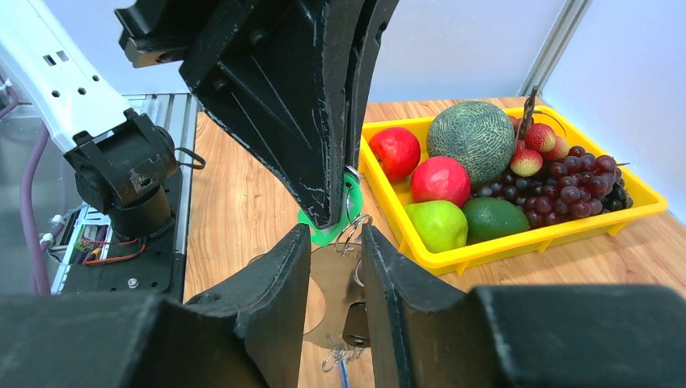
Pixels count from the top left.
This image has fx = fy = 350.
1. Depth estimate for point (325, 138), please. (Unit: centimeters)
Its depth is about 12.4 cm.
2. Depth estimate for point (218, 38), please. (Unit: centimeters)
Its depth is about 11.3 cm.
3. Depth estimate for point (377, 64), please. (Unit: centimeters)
Its depth is about 66.9 cm.
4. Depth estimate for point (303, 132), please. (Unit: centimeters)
Its depth is about 13.3 cm.
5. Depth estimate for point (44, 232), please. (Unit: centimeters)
Its depth is about 40.7 cm.
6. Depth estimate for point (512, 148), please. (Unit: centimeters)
Its depth is about 46.1 cm.
